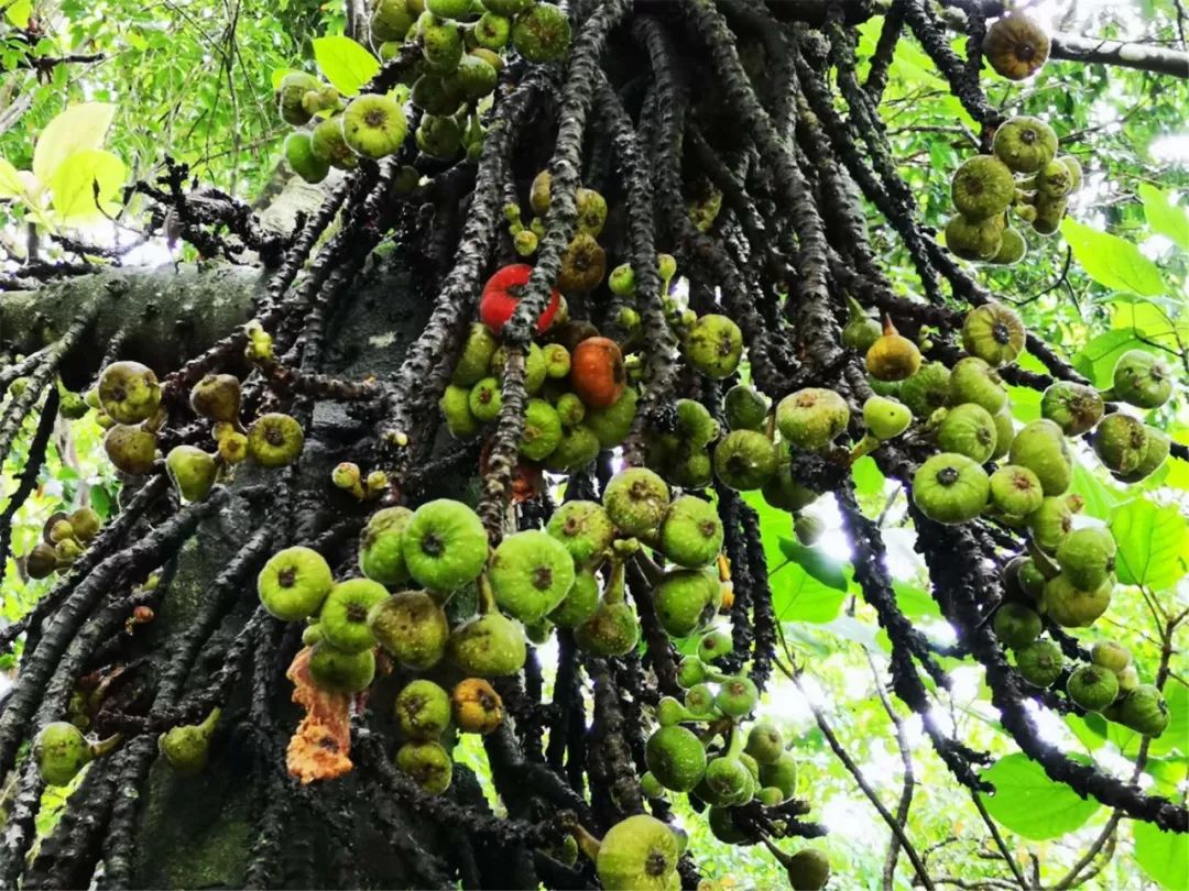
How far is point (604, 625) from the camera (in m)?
0.84
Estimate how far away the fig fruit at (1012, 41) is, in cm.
108.2
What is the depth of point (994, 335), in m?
0.87
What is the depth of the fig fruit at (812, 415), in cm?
77.4
